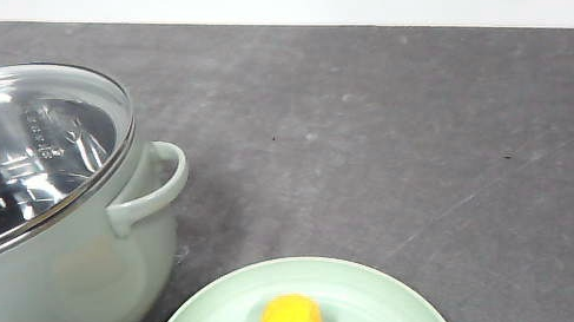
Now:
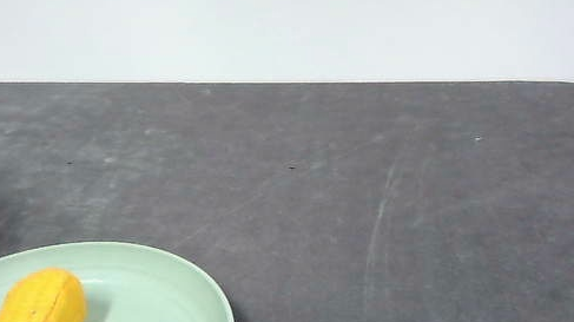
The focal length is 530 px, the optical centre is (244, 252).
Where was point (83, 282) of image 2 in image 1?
[311, 294]
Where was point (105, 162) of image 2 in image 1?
[307, 139]
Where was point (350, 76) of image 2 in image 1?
out of view
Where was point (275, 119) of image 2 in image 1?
[484, 84]
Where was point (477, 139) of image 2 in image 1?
out of view
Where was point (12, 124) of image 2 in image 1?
[212, 84]
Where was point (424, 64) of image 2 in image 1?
out of view
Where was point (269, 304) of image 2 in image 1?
out of view
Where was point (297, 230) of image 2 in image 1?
[518, 247]
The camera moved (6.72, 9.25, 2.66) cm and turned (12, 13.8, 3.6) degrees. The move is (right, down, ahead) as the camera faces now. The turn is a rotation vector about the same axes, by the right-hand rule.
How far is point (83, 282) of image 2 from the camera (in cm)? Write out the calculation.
Match in image 1: (311, 294)
Lens distortion: small
With the camera's turn undone = (311, 294) rotated by (-12, -13.8, -3.6) degrees = (189, 409)
Parallax in y = 409 - 282 = 127 px
Pixels from centre = 409 - 252 = 157 px
Depth = (focal length * move down - pixels from centre * move ahead) / parallax = (530 * 9.25 - 157 * 2.66) / 127 = (4902.5 - 417.62) / 127 = 4484.88 / 127 = 35.3 cm
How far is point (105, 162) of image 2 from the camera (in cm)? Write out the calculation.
Match in image 1: (307, 139)
Lens distortion: small
With the camera's turn undone = (307, 139) rotated by (-12, -13.8, -3.6) degrees = (175, 252)
Parallax in y = 252 - 162 = 90 px
Pixels from centre = 252 - 252 = 0 px
Depth = (focal length * move down - pixels from centre * move ahead) / parallax = (530 * 9.25 - 0 * 2.66) / 90 = (4902.5 - 0) / 90 = 4902.5 / 90 = 54.5 cm
